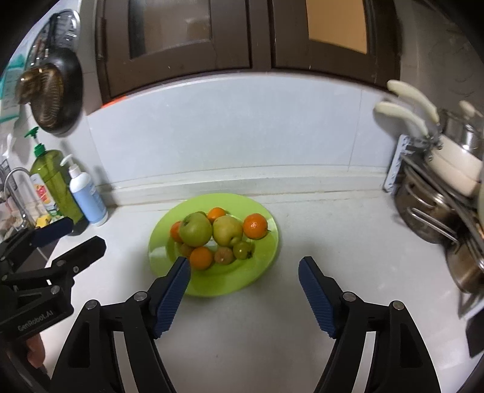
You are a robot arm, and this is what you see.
Q1. For a two-finger grasp, how wide is the large green apple seen at <195, 227> (inches)?
A1. 1.9 inches

Q2. Please identify which of the orange seen at <254, 225> and the green plate is nearest the camera.
A2. The green plate

Q3. Teleop here, how wide is the orange seen at <254, 225> so I can set the jaws (inches)?
A3. 1.5 inches

Q4. what is distance between the green plate seen at <219, 280> and the orange seen at <254, 225>
Use inches.
A4. 3.8 inches

